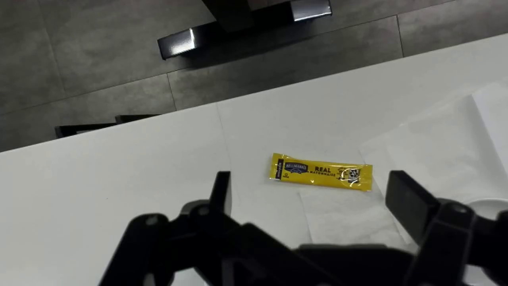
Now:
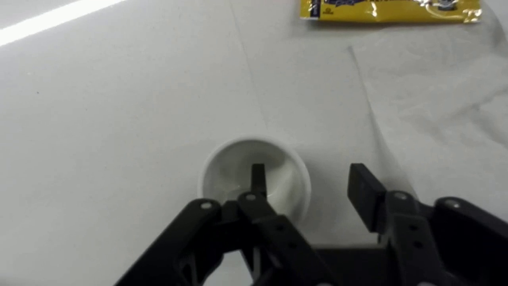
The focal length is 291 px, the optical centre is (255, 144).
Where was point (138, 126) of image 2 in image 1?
hidden
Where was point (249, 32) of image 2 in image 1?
[240, 178]
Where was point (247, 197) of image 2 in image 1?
on the gripper
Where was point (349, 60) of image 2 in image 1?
[297, 201]
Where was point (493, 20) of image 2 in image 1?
[378, 191]
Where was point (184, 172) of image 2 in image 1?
hidden
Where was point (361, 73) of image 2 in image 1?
[304, 209]
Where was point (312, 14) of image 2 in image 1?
[276, 176]
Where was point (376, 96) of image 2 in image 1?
[312, 223]
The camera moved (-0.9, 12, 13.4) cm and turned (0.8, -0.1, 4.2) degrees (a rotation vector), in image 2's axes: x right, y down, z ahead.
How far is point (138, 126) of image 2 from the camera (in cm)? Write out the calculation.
Match in image 1: hidden, so can't triangulate
Estimated depth ~ 21.1 cm
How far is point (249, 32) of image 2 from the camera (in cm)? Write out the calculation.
Match in image 1: (240, 178)
Lens distortion: small
With the camera's turn undone = (240, 178) rotated by (-0.8, 0.1, -4.2) degrees = (243, 183)
Parallax in y = 183 - 32 = 151 px
Pixels from centre = 183 - 144 = 39 px
Depth = (focal length * move down - pixels from centre * move ahead) / parallax = (291 * 12 - 39 * 13.4) / 151 = (3492 - 522.6) / 151 = 2969.4 / 151 = 19.7 cm
